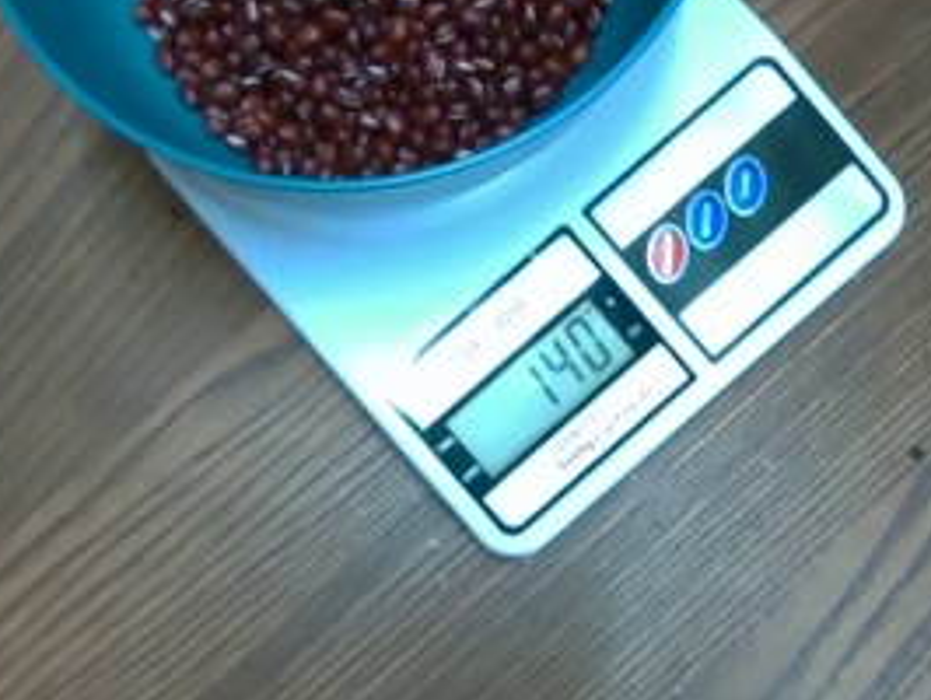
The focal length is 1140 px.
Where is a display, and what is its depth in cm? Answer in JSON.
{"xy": [572, 362], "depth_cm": 31.5}
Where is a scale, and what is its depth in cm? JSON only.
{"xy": [533, 299], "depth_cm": 31.2}
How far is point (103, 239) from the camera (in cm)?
34.1
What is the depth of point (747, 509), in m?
0.324
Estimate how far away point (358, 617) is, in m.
0.327
